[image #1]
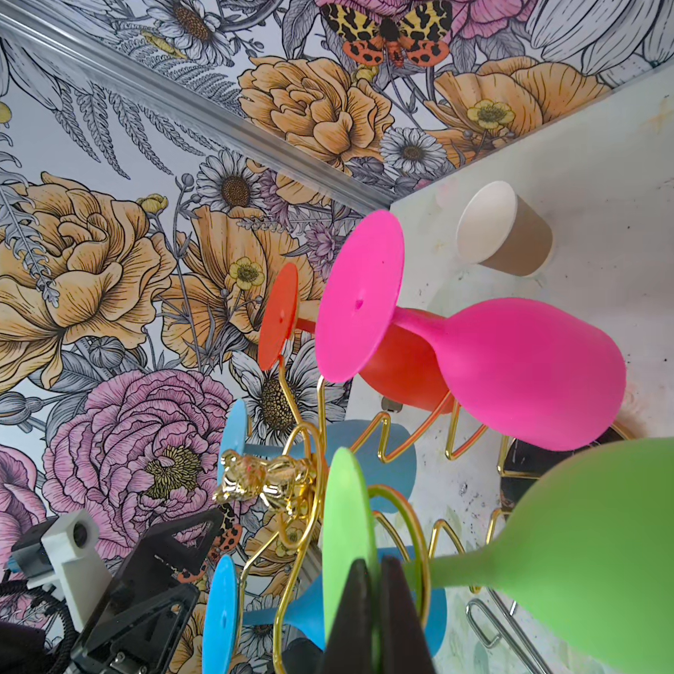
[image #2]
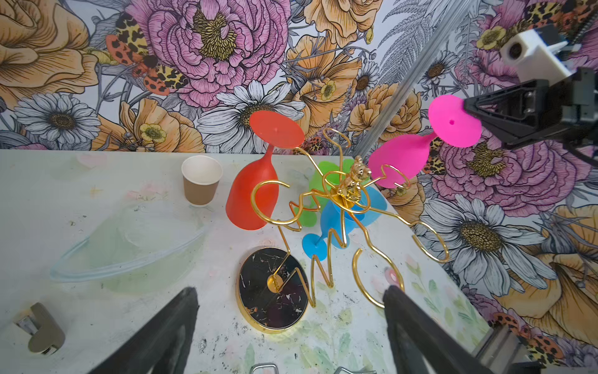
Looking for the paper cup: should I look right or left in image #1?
right
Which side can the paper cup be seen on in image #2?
left
